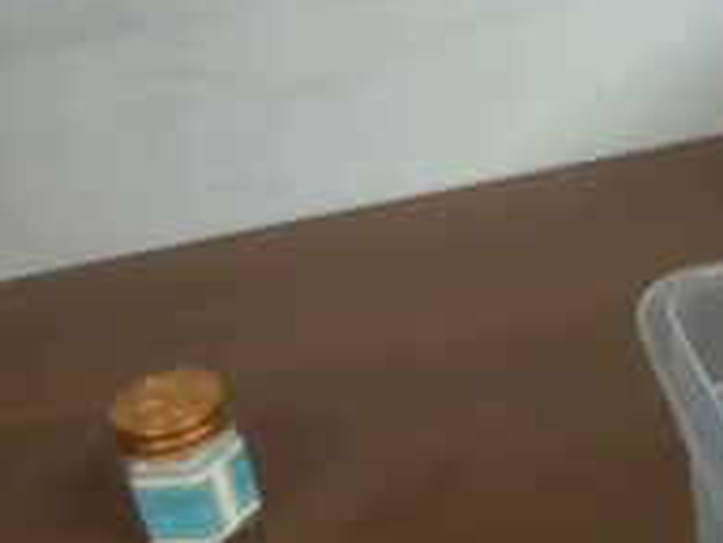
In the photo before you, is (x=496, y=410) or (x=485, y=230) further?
(x=485, y=230)

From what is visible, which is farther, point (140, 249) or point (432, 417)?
point (140, 249)

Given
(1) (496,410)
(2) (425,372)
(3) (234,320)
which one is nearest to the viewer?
(1) (496,410)

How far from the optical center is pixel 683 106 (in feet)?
2.06

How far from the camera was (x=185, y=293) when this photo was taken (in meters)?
0.59

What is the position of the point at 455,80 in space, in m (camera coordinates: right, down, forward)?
(0.047, -0.094, 0.617)

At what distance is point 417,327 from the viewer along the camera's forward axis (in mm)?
513

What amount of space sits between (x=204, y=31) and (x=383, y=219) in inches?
5.00

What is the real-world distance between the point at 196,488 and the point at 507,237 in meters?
0.24

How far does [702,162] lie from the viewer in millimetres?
607

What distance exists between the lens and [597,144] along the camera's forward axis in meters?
0.64

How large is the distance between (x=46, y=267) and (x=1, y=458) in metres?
0.18

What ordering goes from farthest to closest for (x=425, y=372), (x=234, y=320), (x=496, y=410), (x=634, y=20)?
1. (x=634, y=20)
2. (x=234, y=320)
3. (x=425, y=372)
4. (x=496, y=410)

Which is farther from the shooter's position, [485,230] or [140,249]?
[140,249]

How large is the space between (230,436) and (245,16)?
0.27m

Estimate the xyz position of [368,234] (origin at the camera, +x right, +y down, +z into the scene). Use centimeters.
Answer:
(0.4, -1.8, 60.3)

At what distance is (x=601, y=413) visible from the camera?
433mm

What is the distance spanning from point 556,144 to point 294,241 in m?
0.14

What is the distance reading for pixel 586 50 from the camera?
2.014 ft

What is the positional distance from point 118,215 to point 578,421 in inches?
11.88

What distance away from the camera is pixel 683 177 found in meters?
0.59

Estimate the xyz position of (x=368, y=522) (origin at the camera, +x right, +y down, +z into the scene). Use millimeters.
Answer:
(3, 84, 402)

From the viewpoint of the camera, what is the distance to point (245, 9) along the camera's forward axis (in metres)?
0.60
